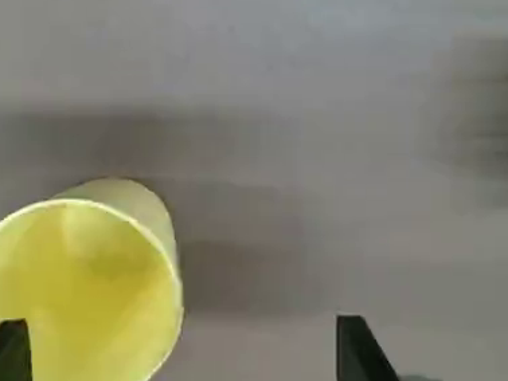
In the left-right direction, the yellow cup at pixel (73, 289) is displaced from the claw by 58 mm left.
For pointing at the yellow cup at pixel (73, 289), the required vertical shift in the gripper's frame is down.
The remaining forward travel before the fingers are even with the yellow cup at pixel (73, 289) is 81 mm.
